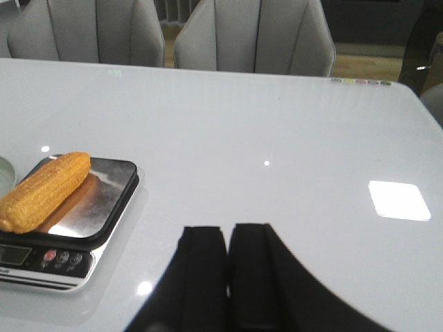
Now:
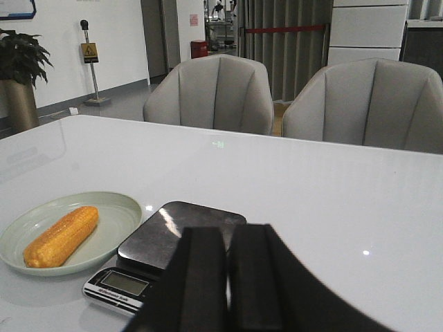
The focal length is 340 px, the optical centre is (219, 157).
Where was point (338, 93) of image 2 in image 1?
[228, 16]
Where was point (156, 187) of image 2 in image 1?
[32, 139]
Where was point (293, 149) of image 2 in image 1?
[186, 81]
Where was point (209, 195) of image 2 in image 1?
[97, 141]
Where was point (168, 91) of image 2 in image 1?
[36, 19]
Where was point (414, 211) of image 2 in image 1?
[295, 134]
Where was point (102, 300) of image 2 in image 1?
out of view
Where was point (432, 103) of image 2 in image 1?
[313, 25]
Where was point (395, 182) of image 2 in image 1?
[280, 108]
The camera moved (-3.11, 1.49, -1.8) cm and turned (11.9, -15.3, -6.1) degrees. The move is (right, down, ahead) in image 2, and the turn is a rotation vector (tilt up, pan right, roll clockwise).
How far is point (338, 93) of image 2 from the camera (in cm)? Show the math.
Same point in image 1: (228, 16)
Lens distortion: small
With the camera's turn undone = (228, 16) rotated by (-11.9, 15.3, 6.1) degrees = (330, 95)
Disparity in x = 330 - 338 = -8 px, too small to triangulate
Estimated depth ≈ 111.1 cm
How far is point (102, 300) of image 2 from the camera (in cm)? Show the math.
Same point in image 1: out of view, so can't triangulate
Estimated depth ≈ 37.7 cm
